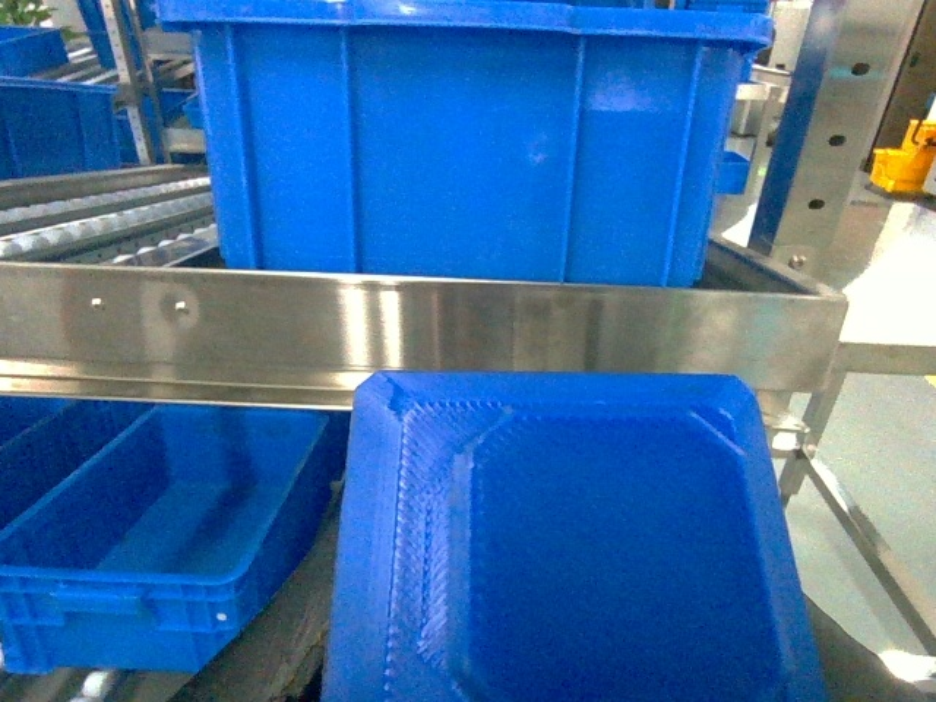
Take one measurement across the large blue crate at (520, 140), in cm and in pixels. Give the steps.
Physical size ≈ 31.1 cm
Edges: (204, 128), (722, 148)
Size in the image = sqrt((722 - 204)^2 + (148 - 128)^2) = 518 px
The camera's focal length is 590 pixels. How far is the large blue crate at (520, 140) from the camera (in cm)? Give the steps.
Depth = focal length * physical size / size in the image = 590 * 31.1 / 518 = 35.4 cm
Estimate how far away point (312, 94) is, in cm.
34.2
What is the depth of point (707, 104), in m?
0.34
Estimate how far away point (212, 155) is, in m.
0.36
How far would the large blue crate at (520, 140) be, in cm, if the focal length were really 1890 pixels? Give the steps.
Depth = focal length * physical size / size in the image = 1890 * 31.1 / 518 = 113.5 cm
